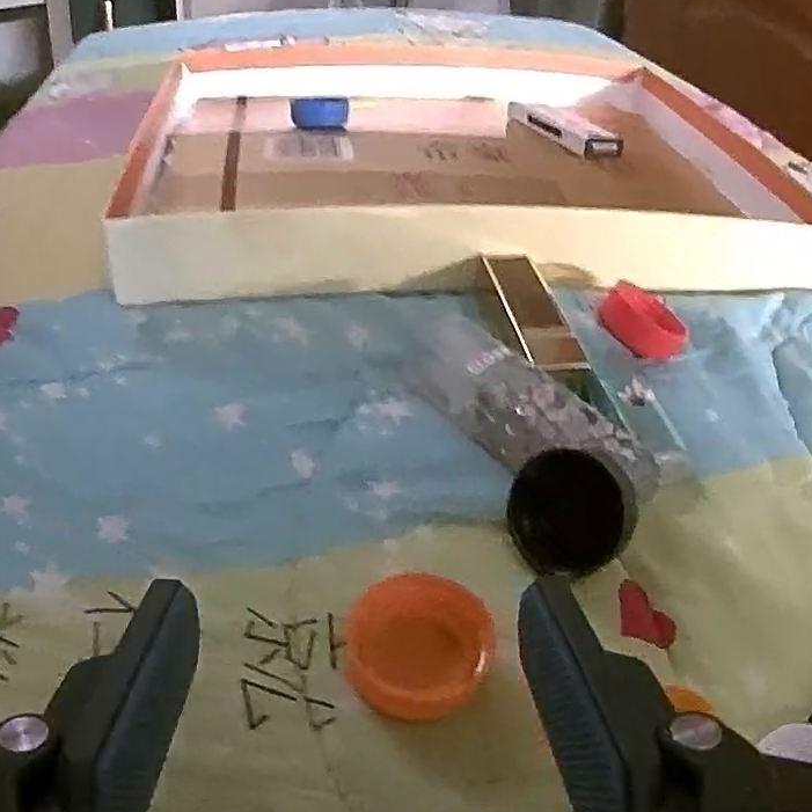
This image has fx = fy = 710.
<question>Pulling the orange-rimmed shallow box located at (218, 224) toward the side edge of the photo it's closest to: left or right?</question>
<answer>left</answer>
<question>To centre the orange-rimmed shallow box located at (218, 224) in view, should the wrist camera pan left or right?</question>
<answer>left</answer>
